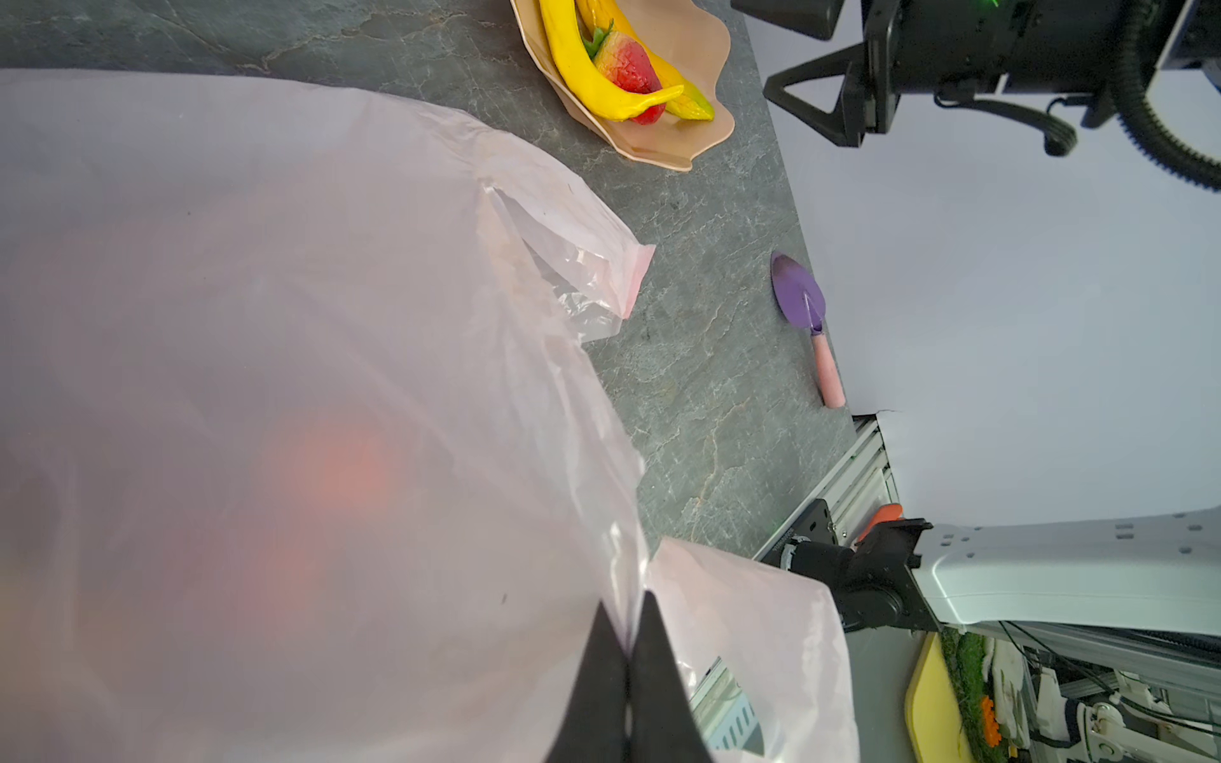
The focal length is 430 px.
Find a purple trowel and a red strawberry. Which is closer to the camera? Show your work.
Purple trowel: pixel (799, 295), depth ≈ 55.1 cm
Red strawberry: pixel (620, 59), depth ≈ 35.2 cm
Depths: 35.2 < 55.1
Answer: red strawberry
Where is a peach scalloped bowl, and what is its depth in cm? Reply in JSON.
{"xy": [680, 30], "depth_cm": 41.0}
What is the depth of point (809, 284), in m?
0.57
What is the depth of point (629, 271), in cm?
28.8
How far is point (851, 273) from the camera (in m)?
0.62
